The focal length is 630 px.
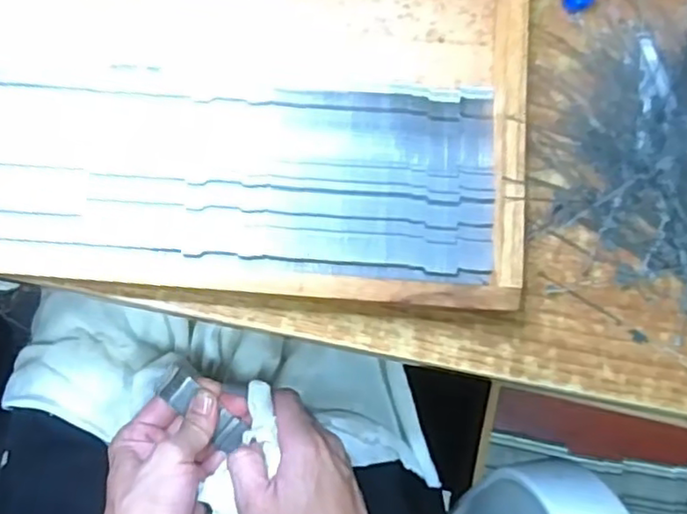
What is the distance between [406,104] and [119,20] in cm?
16.5

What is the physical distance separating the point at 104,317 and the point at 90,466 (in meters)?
0.117

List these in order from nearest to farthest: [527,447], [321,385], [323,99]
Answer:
[323,99] < [321,385] < [527,447]

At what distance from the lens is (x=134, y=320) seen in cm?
49.0

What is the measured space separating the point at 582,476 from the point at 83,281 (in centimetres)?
38.1

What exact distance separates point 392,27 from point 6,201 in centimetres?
23.3

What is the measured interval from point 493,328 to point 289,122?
15.6 centimetres

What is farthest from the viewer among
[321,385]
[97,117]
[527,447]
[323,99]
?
[527,447]

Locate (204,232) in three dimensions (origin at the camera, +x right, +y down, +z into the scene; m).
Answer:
(-0.076, -0.013, 0.330)

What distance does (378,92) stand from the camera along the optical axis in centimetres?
36.6

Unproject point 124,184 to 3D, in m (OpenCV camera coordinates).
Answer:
(-0.117, -0.039, 0.323)

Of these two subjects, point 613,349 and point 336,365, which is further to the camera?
point 336,365

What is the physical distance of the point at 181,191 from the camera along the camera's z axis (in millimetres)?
330

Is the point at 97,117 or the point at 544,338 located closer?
the point at 97,117

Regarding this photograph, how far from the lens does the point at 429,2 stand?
1.253 ft

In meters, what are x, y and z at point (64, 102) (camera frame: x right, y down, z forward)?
(-0.151, -0.084, 0.323)

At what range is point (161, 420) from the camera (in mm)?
435

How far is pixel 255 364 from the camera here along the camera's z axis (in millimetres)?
492

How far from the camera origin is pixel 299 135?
0.352 meters

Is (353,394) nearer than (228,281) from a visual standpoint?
No

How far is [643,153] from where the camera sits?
0.382m

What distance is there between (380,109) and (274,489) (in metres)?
0.247

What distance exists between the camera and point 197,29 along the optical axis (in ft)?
1.153
